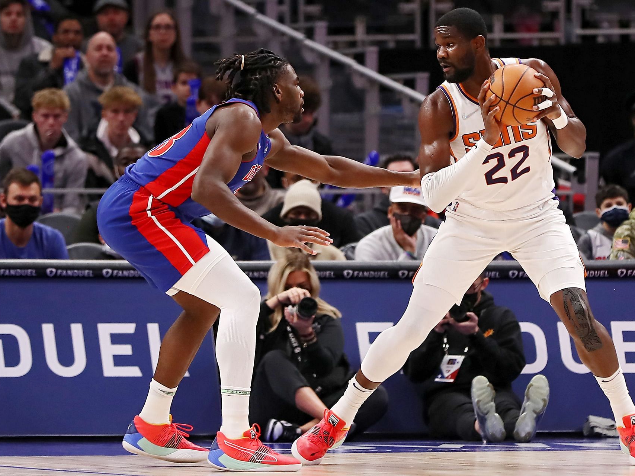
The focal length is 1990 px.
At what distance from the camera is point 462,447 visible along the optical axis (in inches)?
444

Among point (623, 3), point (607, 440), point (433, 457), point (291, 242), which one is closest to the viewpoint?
point (291, 242)

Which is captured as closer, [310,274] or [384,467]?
[384,467]

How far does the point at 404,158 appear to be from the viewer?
53.8ft

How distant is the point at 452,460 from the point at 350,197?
29.0ft

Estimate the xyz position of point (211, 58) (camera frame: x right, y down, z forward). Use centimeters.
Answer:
(-125, -212, 2348)

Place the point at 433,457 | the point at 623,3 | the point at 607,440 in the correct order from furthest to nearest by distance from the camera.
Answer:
1. the point at 623,3
2. the point at 607,440
3. the point at 433,457

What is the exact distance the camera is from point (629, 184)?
18330 millimetres

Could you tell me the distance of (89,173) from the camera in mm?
17749

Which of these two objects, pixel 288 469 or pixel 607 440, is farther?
pixel 607 440

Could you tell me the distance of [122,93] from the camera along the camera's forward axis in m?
18.2

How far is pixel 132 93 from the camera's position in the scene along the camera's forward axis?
18.3 meters

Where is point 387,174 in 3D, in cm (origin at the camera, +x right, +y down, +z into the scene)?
(36, -33, 1041)

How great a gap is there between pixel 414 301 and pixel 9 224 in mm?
5002

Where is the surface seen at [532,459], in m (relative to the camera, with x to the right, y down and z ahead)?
(1.04, 1.07, 9.63)

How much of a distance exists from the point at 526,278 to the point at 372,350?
3227 millimetres

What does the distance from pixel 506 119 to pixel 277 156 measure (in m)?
1.62

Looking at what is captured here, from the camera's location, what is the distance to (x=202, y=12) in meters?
23.3

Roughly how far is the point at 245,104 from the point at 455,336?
400 cm

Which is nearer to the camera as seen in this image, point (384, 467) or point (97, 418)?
point (384, 467)

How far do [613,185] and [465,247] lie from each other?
6.76 metres

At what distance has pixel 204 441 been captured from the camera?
40.2 ft

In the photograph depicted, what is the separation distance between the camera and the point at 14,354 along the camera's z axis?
1233 centimetres
